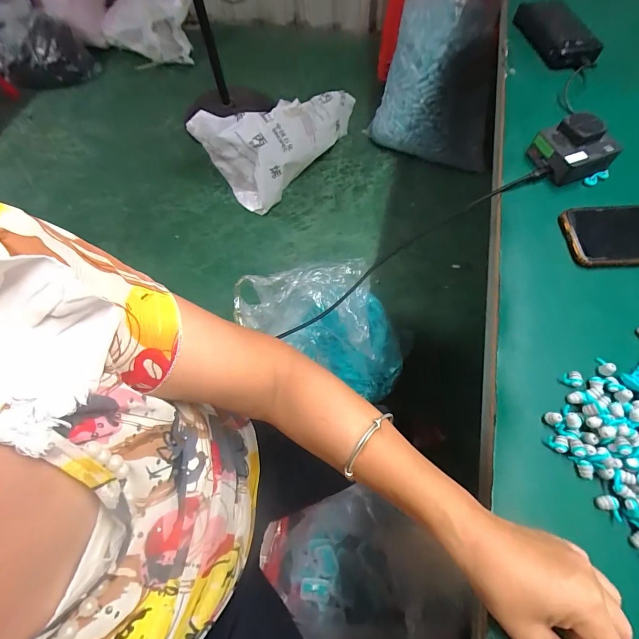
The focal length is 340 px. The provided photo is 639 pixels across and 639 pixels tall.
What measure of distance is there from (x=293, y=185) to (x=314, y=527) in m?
1.197

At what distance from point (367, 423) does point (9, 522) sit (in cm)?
22.6

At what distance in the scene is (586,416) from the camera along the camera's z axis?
1.016ft

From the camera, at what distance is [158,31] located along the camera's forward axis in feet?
5.242

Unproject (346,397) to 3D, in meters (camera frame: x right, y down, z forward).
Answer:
(0.023, 0.067, 0.297)

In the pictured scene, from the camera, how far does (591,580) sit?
21.9 centimetres

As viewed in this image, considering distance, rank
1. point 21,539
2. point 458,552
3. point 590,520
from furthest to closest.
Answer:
point 590,520, point 458,552, point 21,539

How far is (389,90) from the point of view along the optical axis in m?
1.263

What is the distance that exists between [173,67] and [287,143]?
92.3 cm

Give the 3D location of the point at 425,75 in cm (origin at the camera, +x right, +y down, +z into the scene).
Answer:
(35.2, -81.2, 113.7)

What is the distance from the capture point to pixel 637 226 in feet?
1.357

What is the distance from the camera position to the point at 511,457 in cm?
32.9

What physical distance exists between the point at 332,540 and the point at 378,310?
54.6 cm

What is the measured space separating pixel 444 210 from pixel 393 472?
1.260m

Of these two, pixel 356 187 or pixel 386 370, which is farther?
pixel 356 187

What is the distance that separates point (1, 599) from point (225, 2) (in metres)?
1.758

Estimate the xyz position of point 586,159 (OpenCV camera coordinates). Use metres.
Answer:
(0.327, -0.195, 0.418)

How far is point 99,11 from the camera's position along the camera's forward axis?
1.723 metres

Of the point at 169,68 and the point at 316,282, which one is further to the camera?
the point at 169,68

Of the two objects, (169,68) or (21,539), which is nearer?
(21,539)

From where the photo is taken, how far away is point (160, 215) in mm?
1337

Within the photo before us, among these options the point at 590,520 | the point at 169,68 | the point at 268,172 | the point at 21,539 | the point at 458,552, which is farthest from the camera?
the point at 169,68

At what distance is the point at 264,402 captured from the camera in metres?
0.295
